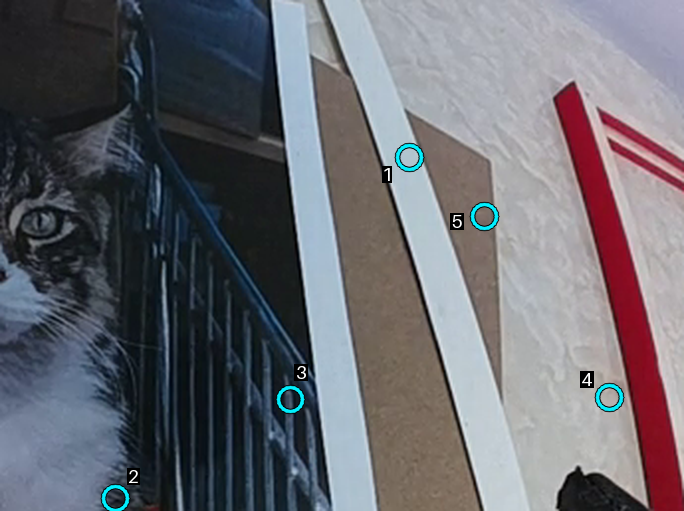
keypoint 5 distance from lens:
32 cm
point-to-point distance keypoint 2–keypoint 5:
21 cm
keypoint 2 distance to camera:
17 cm
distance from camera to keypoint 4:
32 cm
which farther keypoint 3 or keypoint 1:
Keypoint 1
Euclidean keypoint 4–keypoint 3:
18 cm
